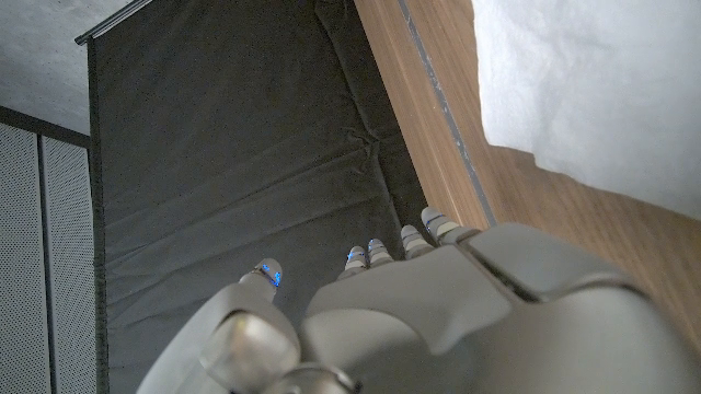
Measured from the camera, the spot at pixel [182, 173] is 25.5 inches away.
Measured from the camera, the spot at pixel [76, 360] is 33.1 inches away.
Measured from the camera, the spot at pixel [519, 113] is 5.9 inches away.
